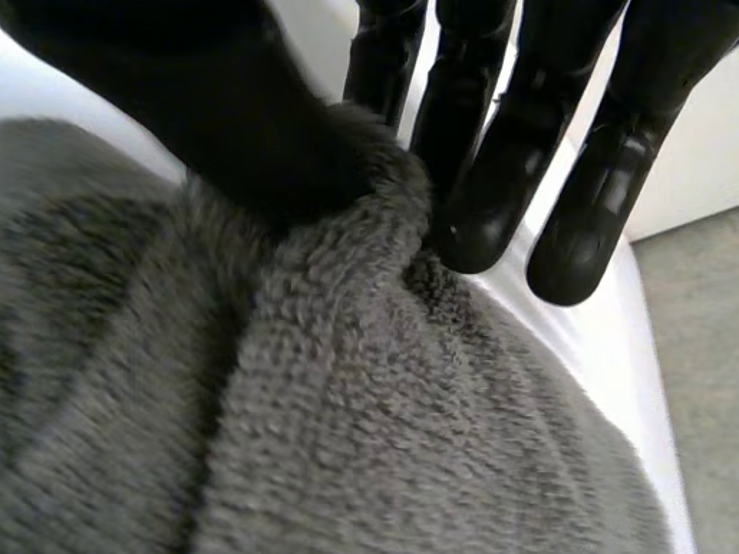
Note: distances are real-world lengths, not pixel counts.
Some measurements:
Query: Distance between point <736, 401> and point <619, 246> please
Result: 0.245 meters
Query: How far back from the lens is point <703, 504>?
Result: 0.604 meters
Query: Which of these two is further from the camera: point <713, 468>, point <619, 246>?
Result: point <619, 246>
